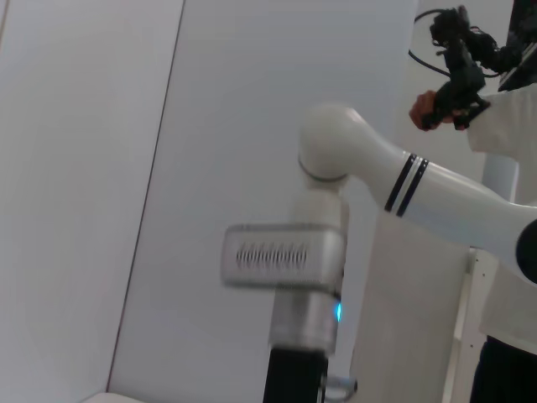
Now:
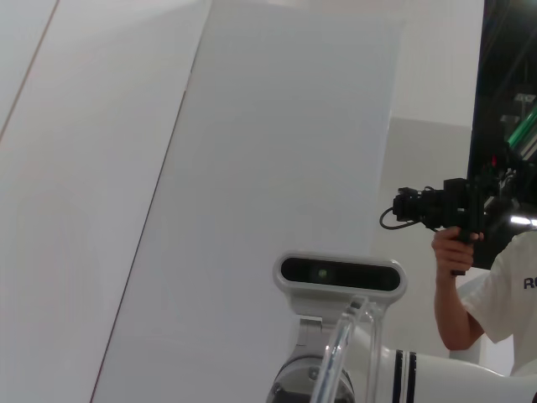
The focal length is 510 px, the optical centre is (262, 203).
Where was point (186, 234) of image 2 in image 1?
[208, 110]
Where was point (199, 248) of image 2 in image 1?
[222, 123]
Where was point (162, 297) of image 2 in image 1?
[189, 173]
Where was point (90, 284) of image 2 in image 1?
[118, 164]
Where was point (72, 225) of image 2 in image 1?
[92, 108]
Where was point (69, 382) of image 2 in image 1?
[110, 254]
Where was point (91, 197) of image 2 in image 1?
[107, 77]
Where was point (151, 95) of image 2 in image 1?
out of view
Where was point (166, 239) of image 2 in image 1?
[189, 116]
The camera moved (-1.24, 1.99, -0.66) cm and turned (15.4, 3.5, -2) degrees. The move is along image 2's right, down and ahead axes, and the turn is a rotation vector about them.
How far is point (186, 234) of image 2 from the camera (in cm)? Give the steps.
In image 1: (208, 110)
Lens distortion: small
With the camera's turn undone = (208, 110) rotated by (-15.4, -3.5, 2) degrees = (178, 246)
Shift in y = 246 − 234 = 12 px
Pixels from centre = 246 − 203 = 43 px
Depth = (focal length × move down − pixels from centre × move ahead) ÷ shift = (510 × 1.99 − 43 × (-0.66)) ÷ 12 = (1014.9 − (-28.38)) ÷ 12 = 1043.28 ÷ 12 = 86.9 cm
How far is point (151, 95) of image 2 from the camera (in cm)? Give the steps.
In image 1: out of view, so can't triangulate
Estimated depth ≈ 85.3 cm
